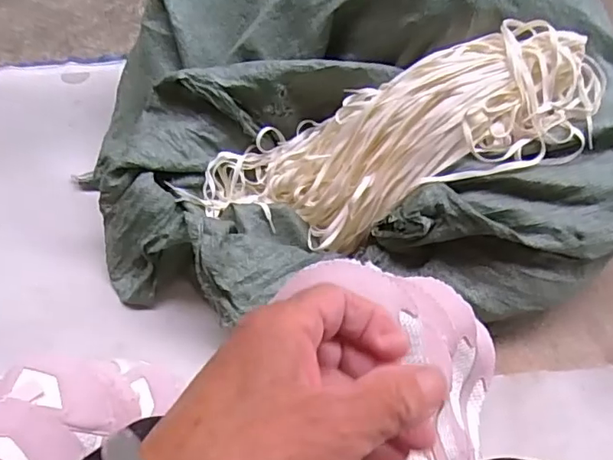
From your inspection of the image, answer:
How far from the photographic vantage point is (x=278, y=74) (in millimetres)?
787

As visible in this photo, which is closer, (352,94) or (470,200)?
(470,200)

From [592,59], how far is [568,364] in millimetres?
414

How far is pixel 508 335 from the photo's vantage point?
80.3 centimetres

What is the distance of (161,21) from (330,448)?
797 mm

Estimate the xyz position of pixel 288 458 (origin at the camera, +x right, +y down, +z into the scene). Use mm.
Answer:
(-6, 68, 162)

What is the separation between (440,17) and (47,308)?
68.5cm

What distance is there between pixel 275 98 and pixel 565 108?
38.7 centimetres

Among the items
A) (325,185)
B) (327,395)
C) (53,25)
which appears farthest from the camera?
(53,25)

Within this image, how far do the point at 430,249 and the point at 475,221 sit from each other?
0.08 m

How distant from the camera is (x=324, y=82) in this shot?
79.1 cm

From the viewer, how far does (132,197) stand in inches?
30.13

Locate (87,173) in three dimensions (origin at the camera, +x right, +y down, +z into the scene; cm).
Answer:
(-36.7, -9.4, 89.8)

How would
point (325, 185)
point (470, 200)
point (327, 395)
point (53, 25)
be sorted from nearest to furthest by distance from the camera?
point (327, 395)
point (470, 200)
point (325, 185)
point (53, 25)

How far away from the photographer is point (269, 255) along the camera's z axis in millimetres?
743

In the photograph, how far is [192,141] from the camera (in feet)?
2.67

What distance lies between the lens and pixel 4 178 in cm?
88.0

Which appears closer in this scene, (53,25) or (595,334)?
(595,334)

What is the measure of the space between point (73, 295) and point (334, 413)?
2.434 feet

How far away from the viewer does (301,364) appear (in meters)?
0.19

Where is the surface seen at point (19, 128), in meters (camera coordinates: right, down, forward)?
(-0.507, -0.178, 0.942)

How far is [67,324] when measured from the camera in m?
0.79

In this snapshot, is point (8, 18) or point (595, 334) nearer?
point (595, 334)
